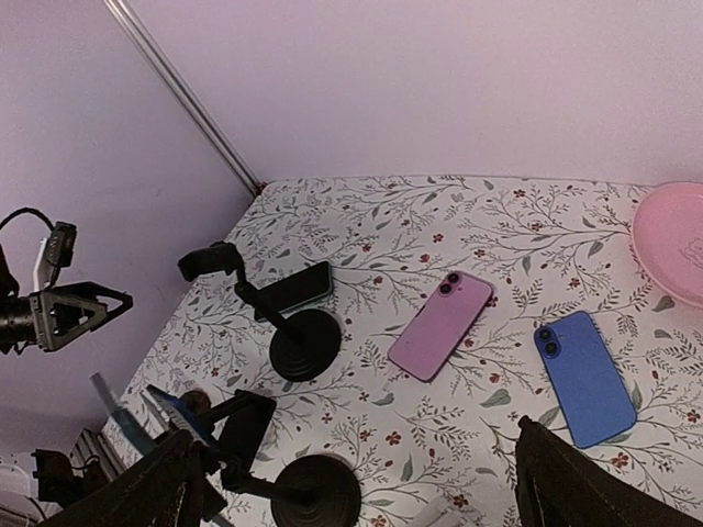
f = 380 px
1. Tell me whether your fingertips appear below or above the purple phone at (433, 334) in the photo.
The fingertips appear below the purple phone at (433, 334) in the photo.
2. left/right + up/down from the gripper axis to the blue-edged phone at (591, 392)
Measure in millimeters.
It's 239 mm right and 163 mm down in the gripper's frame.
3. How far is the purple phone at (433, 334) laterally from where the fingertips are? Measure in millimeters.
97 mm right, roughly.
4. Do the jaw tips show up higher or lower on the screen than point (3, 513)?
The jaw tips are higher in the picture.
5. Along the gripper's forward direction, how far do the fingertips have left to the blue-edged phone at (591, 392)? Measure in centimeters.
16.0 cm in the pointing direction.
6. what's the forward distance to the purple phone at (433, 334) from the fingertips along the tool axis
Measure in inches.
Roughly 11.7 in.
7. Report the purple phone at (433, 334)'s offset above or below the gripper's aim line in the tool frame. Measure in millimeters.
The TCP, moving up or down in the gripper frame to center on the purple phone at (433, 334), needs to go 179 mm down.
